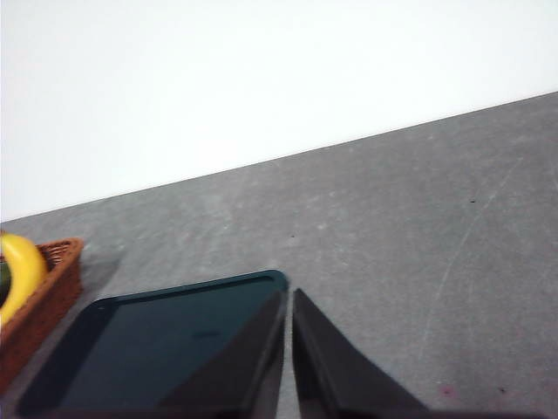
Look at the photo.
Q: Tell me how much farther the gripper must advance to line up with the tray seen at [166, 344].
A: About 0.224 m, forward only.
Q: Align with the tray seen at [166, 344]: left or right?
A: Left!
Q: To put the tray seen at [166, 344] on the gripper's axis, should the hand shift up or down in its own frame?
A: Go down.
